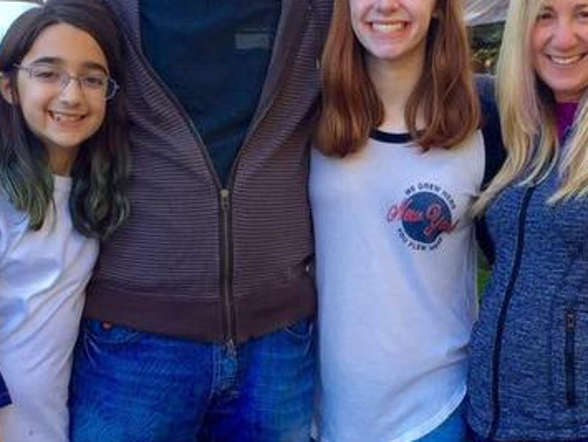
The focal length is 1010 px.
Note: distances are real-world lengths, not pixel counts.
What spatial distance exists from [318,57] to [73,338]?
2.70 feet

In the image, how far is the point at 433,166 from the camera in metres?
2.25

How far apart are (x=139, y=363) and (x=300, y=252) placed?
425mm

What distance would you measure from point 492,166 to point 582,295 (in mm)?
414

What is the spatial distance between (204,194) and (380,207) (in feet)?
1.29

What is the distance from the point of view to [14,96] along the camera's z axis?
2060 millimetres

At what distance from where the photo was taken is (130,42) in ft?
7.01

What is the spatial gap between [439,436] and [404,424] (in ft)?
0.27

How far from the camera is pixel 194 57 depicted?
215 cm

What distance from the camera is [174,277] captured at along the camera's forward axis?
211 cm

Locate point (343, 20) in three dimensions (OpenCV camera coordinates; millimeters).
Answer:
(112, -453, 2271)

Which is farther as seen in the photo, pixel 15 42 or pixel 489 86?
pixel 489 86

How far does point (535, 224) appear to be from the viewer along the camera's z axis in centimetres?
209

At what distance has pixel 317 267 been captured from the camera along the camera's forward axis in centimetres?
230

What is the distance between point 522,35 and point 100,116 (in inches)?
37.4

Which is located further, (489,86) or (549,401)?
(489,86)

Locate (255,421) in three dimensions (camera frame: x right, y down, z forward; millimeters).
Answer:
(-82, 434, 2197)

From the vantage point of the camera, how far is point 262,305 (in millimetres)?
2163

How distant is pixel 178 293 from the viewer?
6.91 ft

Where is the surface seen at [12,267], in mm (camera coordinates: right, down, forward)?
(-552, 91, 2008)
